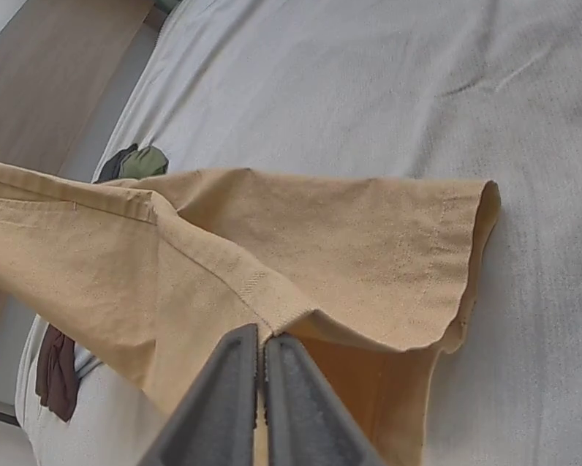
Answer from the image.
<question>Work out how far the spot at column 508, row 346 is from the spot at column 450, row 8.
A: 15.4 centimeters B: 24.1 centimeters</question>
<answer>B</answer>
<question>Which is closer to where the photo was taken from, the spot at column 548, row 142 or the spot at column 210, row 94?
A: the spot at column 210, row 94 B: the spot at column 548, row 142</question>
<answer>B</answer>
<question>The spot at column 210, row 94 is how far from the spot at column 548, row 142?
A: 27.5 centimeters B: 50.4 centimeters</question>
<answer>B</answer>
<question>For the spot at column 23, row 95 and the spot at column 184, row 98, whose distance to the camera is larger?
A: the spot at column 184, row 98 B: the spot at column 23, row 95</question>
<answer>B</answer>
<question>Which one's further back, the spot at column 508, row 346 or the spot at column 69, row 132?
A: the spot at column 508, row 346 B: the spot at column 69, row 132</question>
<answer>B</answer>
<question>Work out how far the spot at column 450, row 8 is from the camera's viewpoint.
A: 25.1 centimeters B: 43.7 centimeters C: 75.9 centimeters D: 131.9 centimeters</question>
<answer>A</answer>
